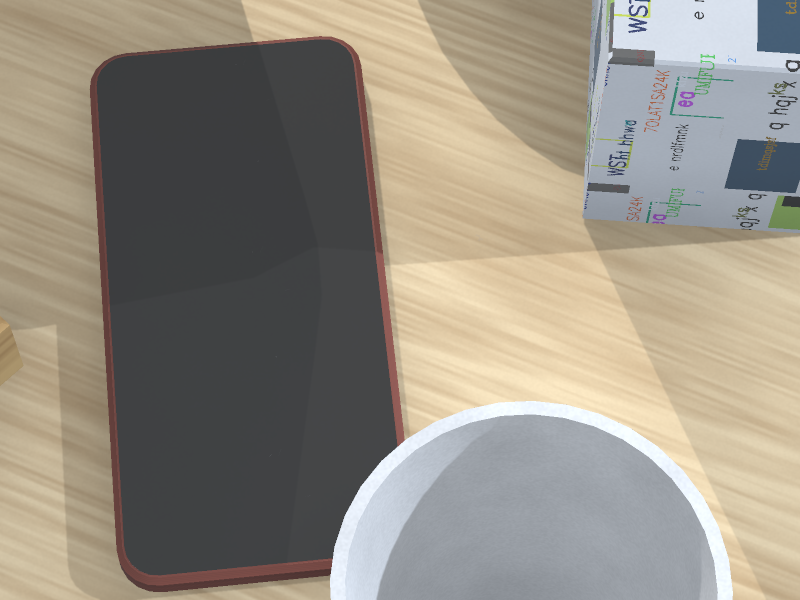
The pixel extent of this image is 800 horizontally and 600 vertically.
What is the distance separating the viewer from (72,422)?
582 mm

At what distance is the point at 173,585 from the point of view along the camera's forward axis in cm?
55.8

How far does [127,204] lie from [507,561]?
0.457 feet

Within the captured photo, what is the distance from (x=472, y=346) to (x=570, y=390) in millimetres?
27

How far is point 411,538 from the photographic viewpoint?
508 millimetres

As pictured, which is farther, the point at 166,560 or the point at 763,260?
the point at 763,260

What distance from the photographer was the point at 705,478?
22.69 inches

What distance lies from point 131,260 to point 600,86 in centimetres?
12.6

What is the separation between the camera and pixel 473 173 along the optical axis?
61.2cm

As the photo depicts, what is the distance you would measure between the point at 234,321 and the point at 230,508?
0.05 metres

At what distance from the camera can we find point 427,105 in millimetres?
621

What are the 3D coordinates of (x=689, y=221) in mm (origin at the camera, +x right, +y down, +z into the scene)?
(74, -20, 603)

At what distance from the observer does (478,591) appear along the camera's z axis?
0.55 meters

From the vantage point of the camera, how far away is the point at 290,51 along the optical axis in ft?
2.03

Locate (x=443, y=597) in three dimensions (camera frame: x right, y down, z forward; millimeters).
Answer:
(10, 69, 544)

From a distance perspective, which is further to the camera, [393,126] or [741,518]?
[393,126]
